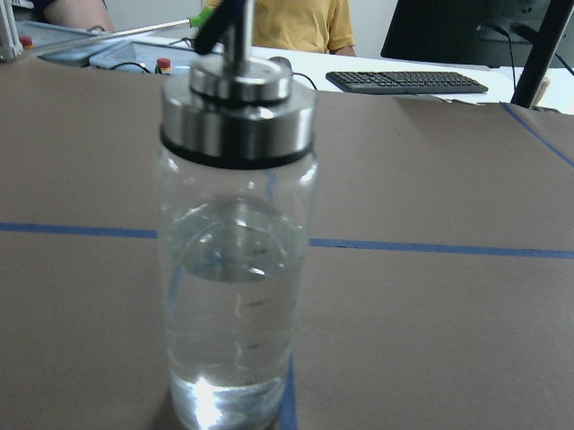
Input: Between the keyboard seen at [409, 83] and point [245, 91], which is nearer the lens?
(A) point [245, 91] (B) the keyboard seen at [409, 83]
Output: (A)
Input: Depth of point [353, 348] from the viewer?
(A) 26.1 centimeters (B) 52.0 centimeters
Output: (A)
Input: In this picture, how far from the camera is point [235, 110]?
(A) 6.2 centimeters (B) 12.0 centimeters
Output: (B)
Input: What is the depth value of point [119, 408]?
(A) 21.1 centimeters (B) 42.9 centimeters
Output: (A)
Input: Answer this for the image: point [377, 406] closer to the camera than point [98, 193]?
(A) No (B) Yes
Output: (B)
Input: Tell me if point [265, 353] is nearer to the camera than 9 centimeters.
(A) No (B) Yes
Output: (A)
